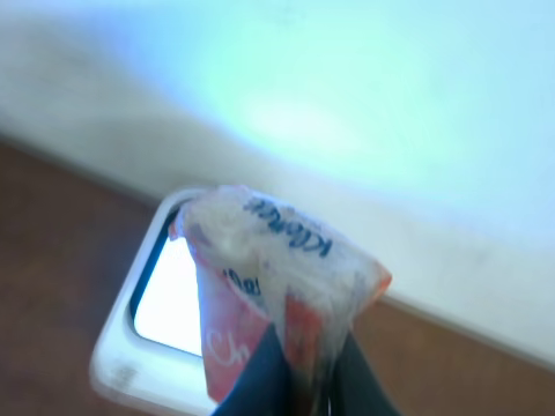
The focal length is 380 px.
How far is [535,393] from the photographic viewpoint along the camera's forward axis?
0.312m

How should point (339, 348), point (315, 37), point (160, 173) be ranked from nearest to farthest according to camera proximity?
point (339, 348)
point (315, 37)
point (160, 173)

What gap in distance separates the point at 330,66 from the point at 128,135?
16.1cm

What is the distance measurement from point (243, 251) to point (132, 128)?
208 millimetres

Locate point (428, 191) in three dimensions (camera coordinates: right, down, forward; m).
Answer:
(0.091, -0.010, 0.220)

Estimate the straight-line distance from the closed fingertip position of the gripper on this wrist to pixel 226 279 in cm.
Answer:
2.6

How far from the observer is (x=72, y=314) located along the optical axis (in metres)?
0.269

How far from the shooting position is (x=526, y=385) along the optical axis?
31.4 centimetres

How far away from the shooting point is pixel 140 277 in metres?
0.219

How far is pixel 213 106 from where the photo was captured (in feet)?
0.742

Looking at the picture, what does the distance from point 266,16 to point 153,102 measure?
101 millimetres

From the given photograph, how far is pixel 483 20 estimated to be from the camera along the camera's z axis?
14.3cm

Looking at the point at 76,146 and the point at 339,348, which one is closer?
the point at 339,348

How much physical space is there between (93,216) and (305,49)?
0.224m

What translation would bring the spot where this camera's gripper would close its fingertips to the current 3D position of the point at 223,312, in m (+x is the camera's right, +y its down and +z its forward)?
(-0.022, -0.005, 0.012)

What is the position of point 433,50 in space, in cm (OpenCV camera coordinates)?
(6.8, -6.9, 15.8)

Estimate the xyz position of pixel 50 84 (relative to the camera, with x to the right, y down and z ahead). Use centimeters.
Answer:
(-15.1, -8.2, 26.0)

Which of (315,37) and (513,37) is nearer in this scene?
(513,37)

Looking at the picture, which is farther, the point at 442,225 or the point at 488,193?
the point at 442,225

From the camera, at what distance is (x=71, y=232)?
0.300 m

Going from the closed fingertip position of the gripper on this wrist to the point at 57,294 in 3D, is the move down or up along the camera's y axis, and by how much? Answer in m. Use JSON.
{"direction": "down", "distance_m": 0.026}

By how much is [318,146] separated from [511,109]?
0.101 meters

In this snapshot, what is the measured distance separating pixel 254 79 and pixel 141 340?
0.154 m

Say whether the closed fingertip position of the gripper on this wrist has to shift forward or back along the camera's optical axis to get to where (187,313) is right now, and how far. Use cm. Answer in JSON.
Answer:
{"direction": "forward", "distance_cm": 12.2}

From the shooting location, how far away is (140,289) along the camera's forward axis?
0.218 metres

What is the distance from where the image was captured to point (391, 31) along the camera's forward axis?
0.159 m

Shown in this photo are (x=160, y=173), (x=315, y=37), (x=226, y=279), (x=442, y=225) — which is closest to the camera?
(x=226, y=279)
